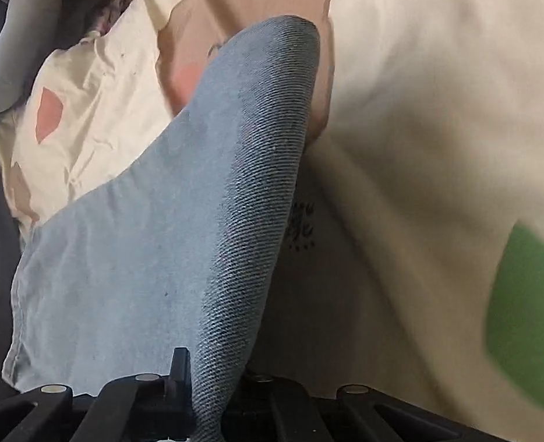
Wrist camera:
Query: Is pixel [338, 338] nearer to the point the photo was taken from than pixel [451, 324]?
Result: no
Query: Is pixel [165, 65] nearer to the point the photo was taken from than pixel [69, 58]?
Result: yes
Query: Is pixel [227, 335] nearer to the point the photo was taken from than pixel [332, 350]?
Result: yes
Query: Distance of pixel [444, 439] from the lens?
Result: 7.3 centimeters
